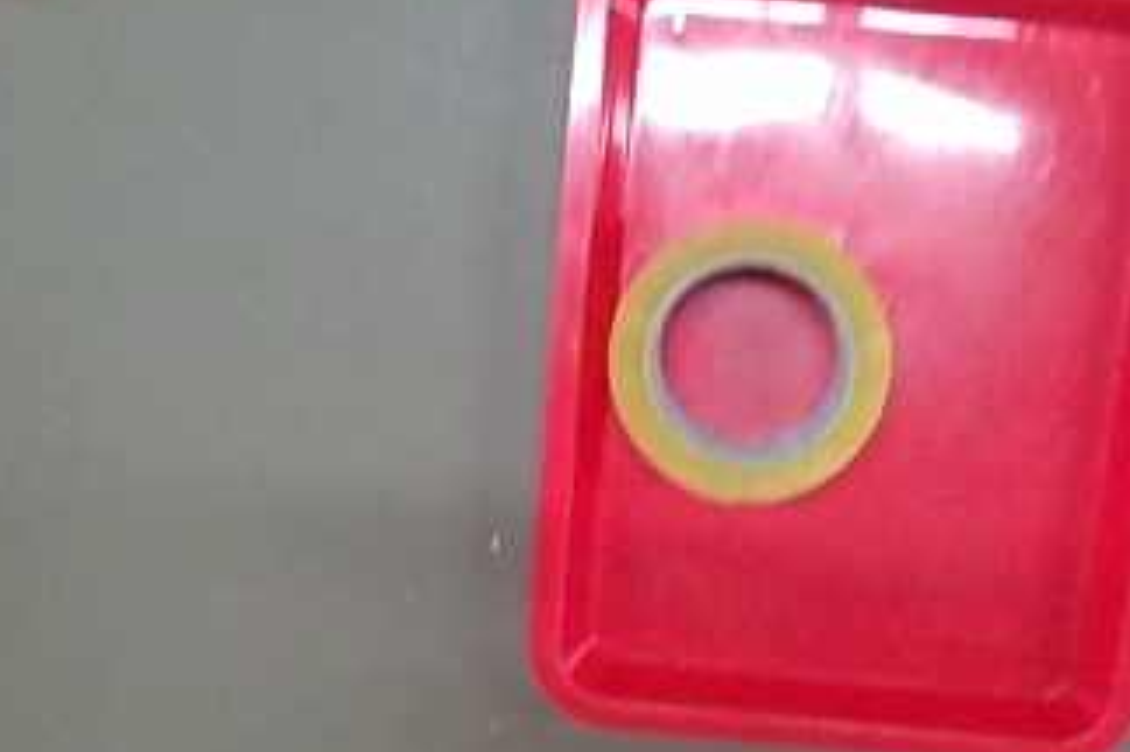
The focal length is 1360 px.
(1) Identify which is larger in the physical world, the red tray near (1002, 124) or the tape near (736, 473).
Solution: red tray
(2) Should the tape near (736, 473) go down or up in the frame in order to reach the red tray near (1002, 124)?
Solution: up
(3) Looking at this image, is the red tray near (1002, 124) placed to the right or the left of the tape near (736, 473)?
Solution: right
